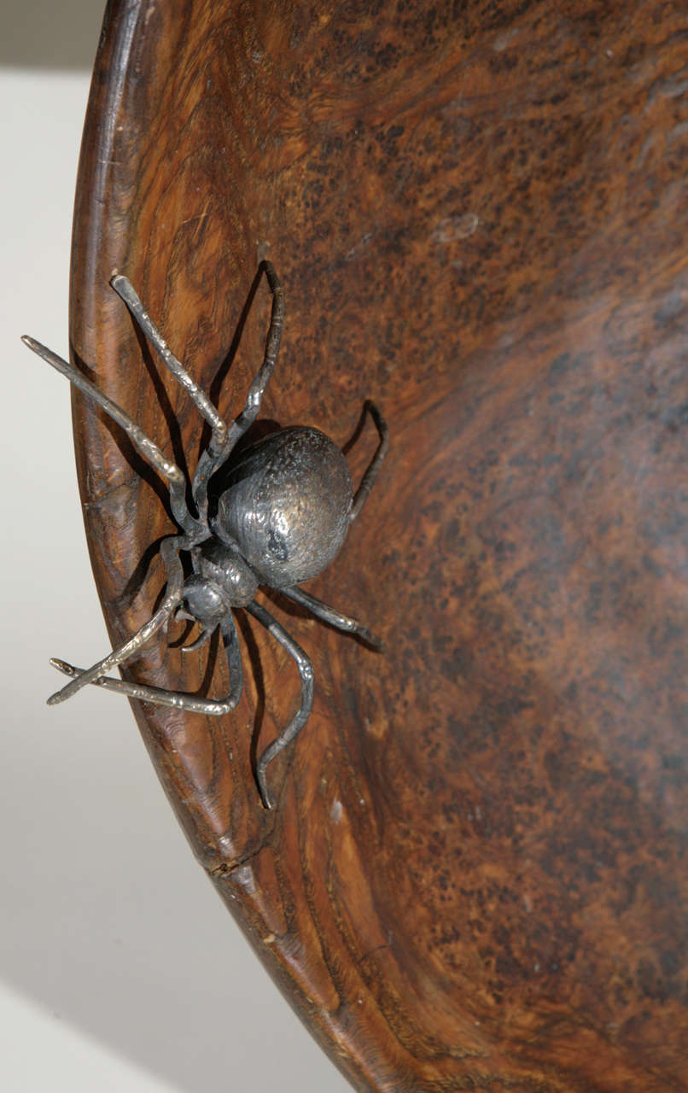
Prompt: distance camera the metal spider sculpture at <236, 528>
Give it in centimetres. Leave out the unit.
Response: 27.7

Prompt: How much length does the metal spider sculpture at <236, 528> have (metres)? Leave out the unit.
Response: 0.090

